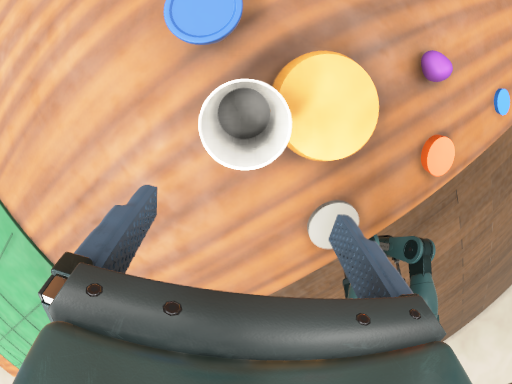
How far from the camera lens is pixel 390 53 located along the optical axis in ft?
0.78

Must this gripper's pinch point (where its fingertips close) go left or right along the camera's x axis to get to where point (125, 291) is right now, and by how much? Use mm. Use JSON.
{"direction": "left", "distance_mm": 28}

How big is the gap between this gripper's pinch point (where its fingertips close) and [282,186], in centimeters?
15.1

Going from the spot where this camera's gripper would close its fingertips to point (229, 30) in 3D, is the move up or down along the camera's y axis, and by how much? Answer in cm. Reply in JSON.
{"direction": "up", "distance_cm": 14.0}

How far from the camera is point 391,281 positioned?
0.316 feet

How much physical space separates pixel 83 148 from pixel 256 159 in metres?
0.22

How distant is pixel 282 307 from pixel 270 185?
238mm

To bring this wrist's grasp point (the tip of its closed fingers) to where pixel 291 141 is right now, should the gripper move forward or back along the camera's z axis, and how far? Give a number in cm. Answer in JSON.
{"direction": "forward", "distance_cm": 9.6}

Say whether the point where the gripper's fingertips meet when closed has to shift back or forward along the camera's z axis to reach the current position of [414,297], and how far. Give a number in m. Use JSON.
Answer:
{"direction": "back", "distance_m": 0.082}

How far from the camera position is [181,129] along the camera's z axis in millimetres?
263

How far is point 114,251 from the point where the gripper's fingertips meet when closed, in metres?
0.08

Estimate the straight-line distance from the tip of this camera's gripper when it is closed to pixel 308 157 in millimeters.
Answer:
134

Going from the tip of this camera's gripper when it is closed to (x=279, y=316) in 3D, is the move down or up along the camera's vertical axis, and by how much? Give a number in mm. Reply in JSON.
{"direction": "down", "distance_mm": 17}

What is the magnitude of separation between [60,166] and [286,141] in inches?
11.58

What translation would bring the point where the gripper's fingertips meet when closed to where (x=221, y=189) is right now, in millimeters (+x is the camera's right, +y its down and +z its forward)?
(-36, -17, 143)

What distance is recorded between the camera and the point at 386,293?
9.2 centimetres

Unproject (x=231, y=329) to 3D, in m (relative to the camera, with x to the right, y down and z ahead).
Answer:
(-0.006, 0.031, 0.052)

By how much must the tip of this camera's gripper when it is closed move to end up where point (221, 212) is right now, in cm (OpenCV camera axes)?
(-3.7, 1.1, 15.5)

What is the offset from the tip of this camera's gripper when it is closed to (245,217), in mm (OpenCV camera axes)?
(-8, 17, 159)

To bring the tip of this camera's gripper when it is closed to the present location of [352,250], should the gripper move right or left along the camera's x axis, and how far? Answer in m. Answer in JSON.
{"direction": "right", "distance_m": 0.057}
